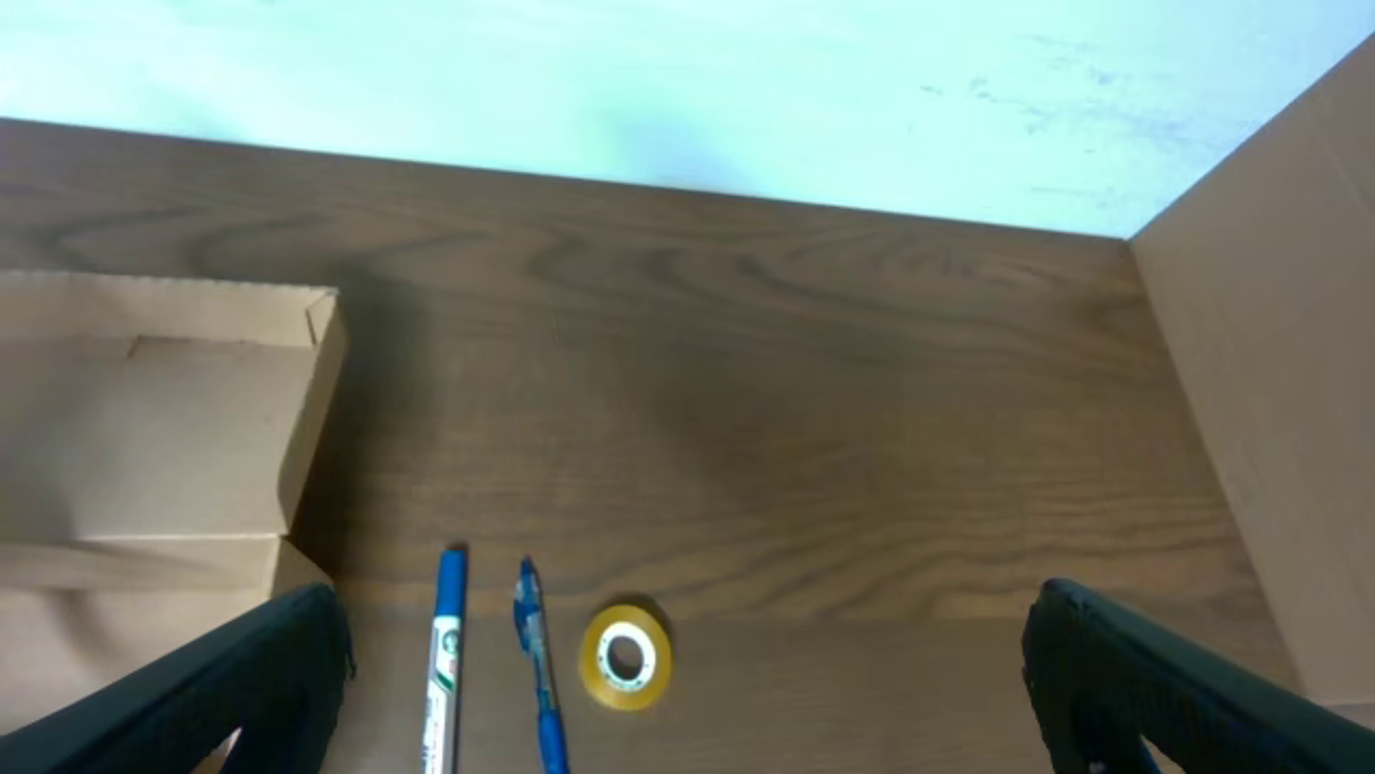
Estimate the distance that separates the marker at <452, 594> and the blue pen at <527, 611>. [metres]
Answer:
approx 0.045 metres
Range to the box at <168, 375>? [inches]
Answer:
Roughly 15.0 inches.
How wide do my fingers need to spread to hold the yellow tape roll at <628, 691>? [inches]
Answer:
Looks like 2.1 inches.
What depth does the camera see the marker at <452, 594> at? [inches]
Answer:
Around 16.1 inches.
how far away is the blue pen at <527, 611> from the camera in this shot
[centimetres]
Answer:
Estimated at 41.9 centimetres.
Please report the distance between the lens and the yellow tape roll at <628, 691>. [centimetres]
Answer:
About 39.9 centimetres.
